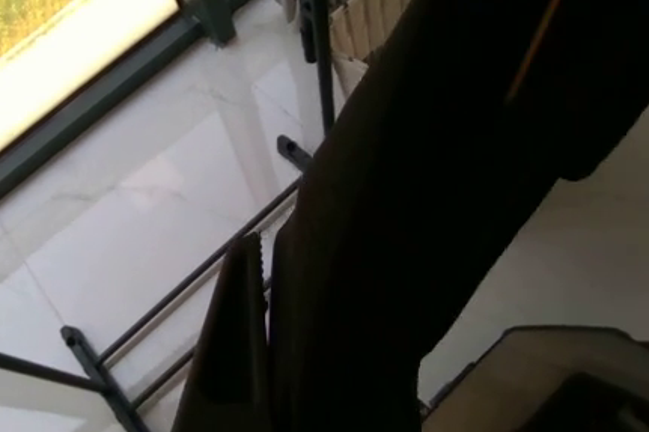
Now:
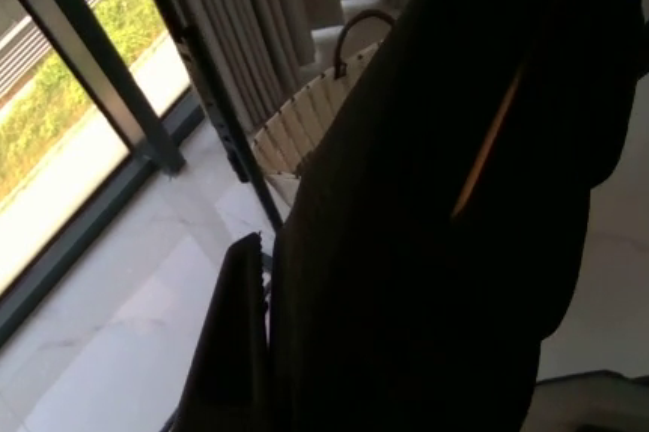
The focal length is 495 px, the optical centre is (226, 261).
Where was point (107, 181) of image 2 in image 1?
[148, 36]
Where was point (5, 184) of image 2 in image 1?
[24, 25]
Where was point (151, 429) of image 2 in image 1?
[153, 296]
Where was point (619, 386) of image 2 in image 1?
[620, 342]
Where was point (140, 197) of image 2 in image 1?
[180, 63]
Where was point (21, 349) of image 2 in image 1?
[33, 195]
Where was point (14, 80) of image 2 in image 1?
out of view
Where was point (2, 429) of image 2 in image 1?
[5, 268]
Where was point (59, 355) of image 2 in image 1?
[71, 209]
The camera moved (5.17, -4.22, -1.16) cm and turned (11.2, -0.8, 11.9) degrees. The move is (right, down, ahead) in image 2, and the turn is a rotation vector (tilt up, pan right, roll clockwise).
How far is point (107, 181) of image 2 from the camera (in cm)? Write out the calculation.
Match in image 1: (148, 36)
Lens distortion: small
Corrected for the turn = (148, 36) rotated by (-11.2, 0.8, -11.9) degrees = (127, 163)
Parallax in x = 127 - 107 = 20 px
Pixels from centre = 127 - 226 = -99 px
Depth = (focal length * move right - pixels from centre * move ahead) / parallax = (495 * 5.17 - (-99) * (-1.16)) / 20 = (2559.15 - 114.84) / 20 = 2444.31 / 20 = 122.2 cm
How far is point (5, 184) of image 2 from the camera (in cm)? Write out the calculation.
Match in image 1: (24, 25)
Lens distortion: small
Corrected for the turn = (24, 25) rotated by (-11.2, 0.8, -11.9) degrees = (12, 177)
Parallax in x = 12 - 5 = 7 px, too small to triangulate
Depth by eye: about 298.1 cm
